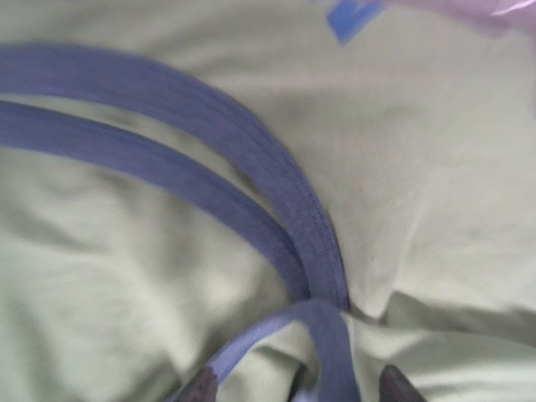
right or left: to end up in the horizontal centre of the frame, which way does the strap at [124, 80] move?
right

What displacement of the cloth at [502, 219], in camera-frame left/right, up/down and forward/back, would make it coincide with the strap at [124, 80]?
left: 17 centimetres, up: 5 centimetres, back: 2 centimetres

